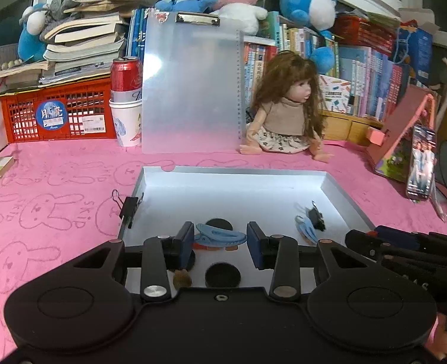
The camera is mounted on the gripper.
Q: What is the depth value of the blue plastic clothes peg at (x=219, y=238) (centimetres)? Use a full sentence.
A: The camera is separated from the blue plastic clothes peg at (x=219, y=238) by 15 centimetres.
Q: For my depth test, please say which of the surface at (x=188, y=270) and the surface at (x=180, y=199) is the farther object. Use a full sentence.
A: Between the surface at (x=188, y=270) and the surface at (x=180, y=199), the one lying at greater depth is the surface at (x=180, y=199).
Q: The shallow white tray at (x=346, y=198) — depth (centimetres)? Use a full sentence.
A: The camera sees the shallow white tray at (x=346, y=198) at a depth of 30 centimetres.
Q: Need depth of the surface at (x=337, y=173) from the camera. (in centimetres) Use a full sentence.
A: As far as I can tell, the surface at (x=337, y=173) is 43 centimetres from the camera.
Q: camera to the surface at (x=228, y=83) distance pls
(in centimetres) Use a full sentence.
A: Looking through the camera, the surface at (x=228, y=83) is about 45 centimetres away.
Q: Given 89 centimetres, is the surface at (x=242, y=87) nearer the camera than that? Answer yes or no.
A: yes
Q: I need to know: is the surface at (x=278, y=28) over 20 centimetres from the camera? Answer yes or no.
A: yes
Q: Give me the range from the camera to the surface at (x=336, y=315). (in centimetres) Use a full sentence.
A: The surface at (x=336, y=315) has a depth from the camera of 5 centimetres.
